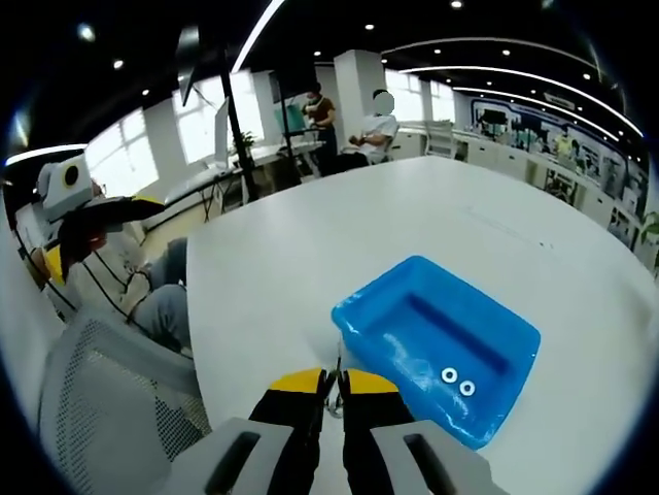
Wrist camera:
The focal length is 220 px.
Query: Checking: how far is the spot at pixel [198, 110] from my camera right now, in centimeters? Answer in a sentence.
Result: Looking through the camera, the spot at pixel [198, 110] is about 266.2 cm away.
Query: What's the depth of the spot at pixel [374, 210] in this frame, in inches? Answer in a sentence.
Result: Looking through the camera, the spot at pixel [374, 210] is about 18.0 in away.
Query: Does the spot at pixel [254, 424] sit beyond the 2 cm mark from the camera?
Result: Yes.
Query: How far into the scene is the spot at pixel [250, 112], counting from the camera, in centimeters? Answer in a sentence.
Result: From the lens, the spot at pixel [250, 112] is about 323.5 cm away.
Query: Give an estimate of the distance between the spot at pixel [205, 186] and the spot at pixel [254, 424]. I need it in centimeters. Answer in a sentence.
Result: The spot at pixel [205, 186] and the spot at pixel [254, 424] are 69.6 cm apart.
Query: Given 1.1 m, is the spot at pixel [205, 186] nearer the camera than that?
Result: Yes.
